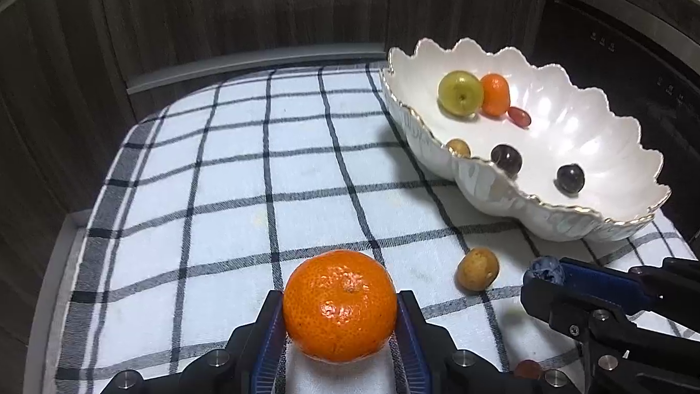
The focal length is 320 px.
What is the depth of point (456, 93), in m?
0.276
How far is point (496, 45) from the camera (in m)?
0.649
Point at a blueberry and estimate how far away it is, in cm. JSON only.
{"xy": [505, 156], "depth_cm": 22.8}
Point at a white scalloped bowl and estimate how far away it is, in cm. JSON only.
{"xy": [574, 126], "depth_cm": 27.9}
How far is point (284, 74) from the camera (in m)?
0.369
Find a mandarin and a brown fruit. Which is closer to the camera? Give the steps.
Mandarin: pixel (339, 296), depth ≈ 10.6 cm
Brown fruit: pixel (477, 271), depth ≈ 16.6 cm
Compare the depths: 10.6 < 16.6
Closer: mandarin
